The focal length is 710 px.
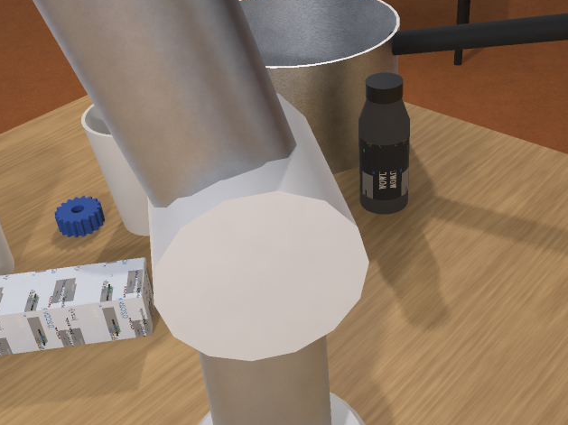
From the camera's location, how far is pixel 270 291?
0.262m

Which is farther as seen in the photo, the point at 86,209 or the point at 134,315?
the point at 86,209

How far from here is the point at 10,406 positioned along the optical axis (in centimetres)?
47.3

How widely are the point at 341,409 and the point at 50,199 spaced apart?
0.387m

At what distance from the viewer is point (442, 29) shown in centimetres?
62.1

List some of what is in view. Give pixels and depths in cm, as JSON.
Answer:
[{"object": "gear", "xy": [79, 217], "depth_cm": 61.6}, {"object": "bottle", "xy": [384, 145], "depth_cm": 57.1}]

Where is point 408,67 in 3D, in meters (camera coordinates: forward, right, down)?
(2.580, 0.457, -0.533)

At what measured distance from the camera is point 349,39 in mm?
767

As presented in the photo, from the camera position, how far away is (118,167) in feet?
1.847

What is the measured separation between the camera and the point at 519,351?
18.78 inches

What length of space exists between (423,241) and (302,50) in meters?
0.314

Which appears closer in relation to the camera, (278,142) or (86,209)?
(278,142)

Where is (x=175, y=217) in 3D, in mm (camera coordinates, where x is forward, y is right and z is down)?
(247, -38, 2)

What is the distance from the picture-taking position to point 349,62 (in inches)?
23.89

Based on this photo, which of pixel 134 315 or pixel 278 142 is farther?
pixel 134 315

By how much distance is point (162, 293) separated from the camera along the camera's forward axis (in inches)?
9.96

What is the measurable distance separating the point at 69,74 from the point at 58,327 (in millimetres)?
2442
